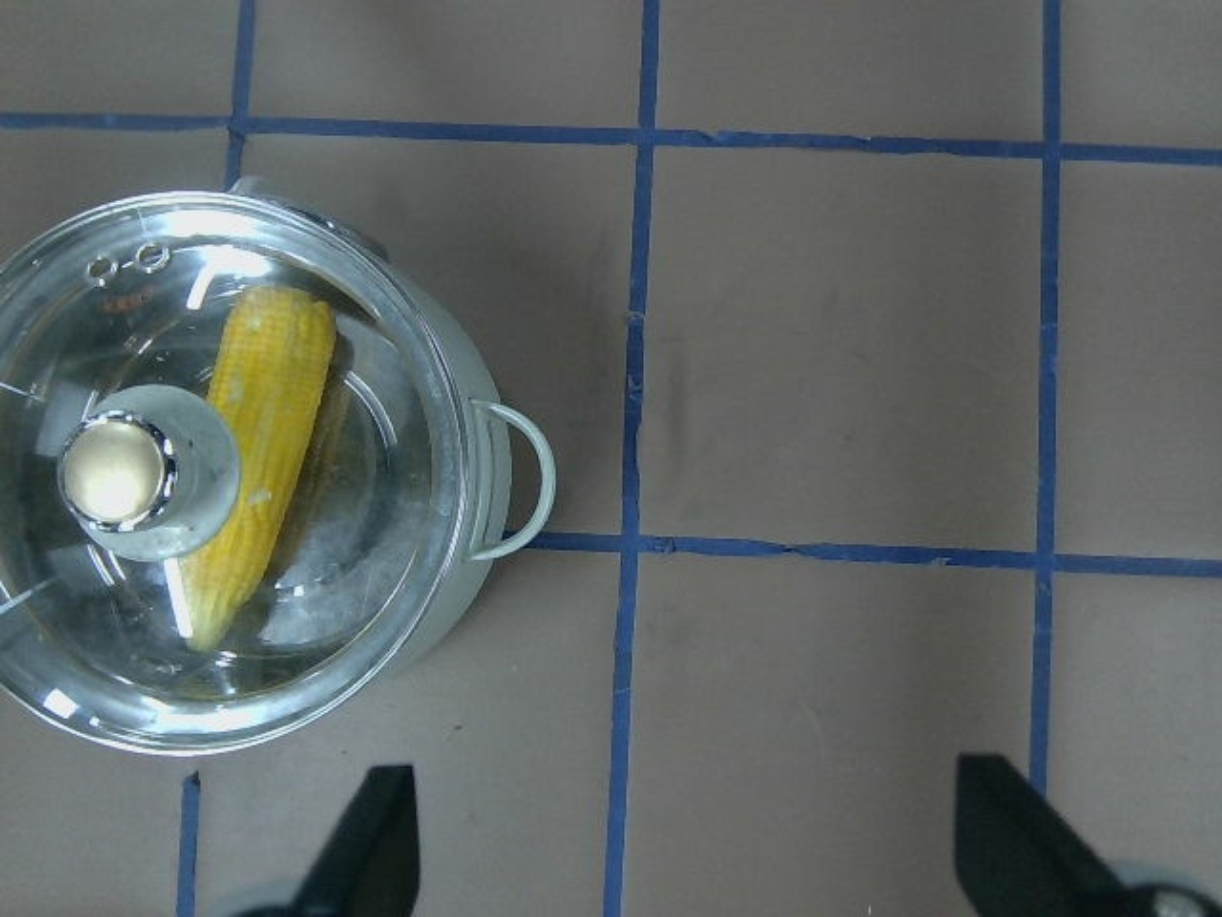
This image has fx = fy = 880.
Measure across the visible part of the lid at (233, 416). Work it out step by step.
True size: about 24.5 cm
Edges: (233, 195), (233, 746)
Apparent size = 746 - 195 = 551 px
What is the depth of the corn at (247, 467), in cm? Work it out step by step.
True size: about 17.8 cm
Edges: (203, 651), (290, 288)
Apparent size = sqrt((290 - 203)^2 + (651 - 288)^2) = 373 px
Distance from the camera = focal length * true size / apparent size = 880 * 17.8 / 373 = 42.0 cm
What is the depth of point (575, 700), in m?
0.505
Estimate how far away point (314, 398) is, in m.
0.438
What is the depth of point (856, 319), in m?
0.510
